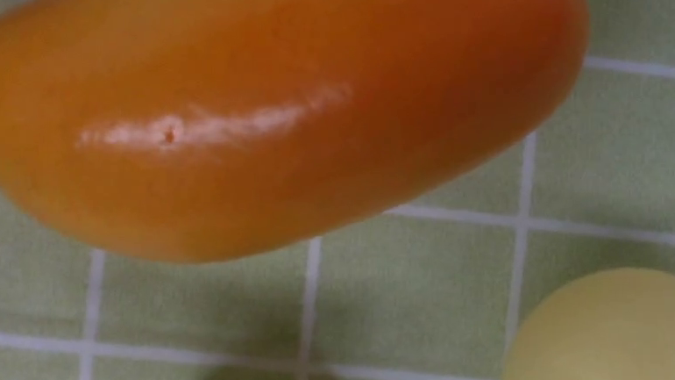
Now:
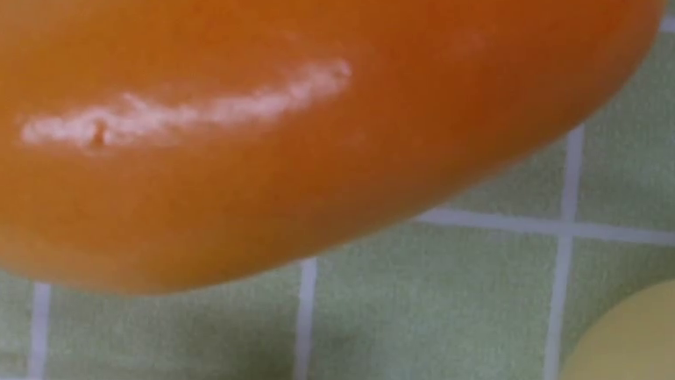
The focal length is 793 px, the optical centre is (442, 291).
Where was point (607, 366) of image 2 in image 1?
[549, 322]
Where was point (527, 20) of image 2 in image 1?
[483, 55]
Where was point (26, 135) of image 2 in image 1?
[116, 134]
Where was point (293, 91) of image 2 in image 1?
[311, 104]
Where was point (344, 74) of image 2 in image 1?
[347, 93]
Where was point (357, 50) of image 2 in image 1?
[358, 75]
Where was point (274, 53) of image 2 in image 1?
[298, 76]
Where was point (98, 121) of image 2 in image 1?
[170, 124]
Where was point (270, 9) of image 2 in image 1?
[296, 44]
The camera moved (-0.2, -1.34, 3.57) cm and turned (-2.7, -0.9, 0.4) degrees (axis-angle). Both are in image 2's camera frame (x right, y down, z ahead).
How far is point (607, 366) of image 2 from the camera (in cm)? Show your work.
Match in image 1: (549, 322)
Lens distortion: small
Corrected for the turn = (549, 322) rotated by (2.7, 0.9, -0.4) degrees = (562, 284)
Parallax in y = 284 − 366 = -82 px
Pixels from centre = 284 − 291 = -7 px
Depth = (focal length × move down − pixels from centre × move ahead) ÷ parallax = (793 × (-1.34) − (-7) × 3.57) ÷ (-82) = (-1062.62 − (-24.99)) ÷ (-82) = -1037.63 ÷ (-82) = 12.7 cm
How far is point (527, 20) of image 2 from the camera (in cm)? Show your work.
Match in image 1: (483, 55)
Lens distortion: small
Corrected for the turn = (483, 55) rotated by (2.7, 0.9, -0.4) degrees = (494, 13)
Parallax in x = 494 − 527 = -33 px
Pixels from centre = 494 − 442 = 52 px
Depth = (focal length × move right − pixels from centre × move ahead) ÷ parallax = (793 × (-0.2) − 52 × 3.57) ÷ (-33) = (-158.6 − 185.64) ÷ (-33) = -344.24 ÷ (-33) = 10.4 cm
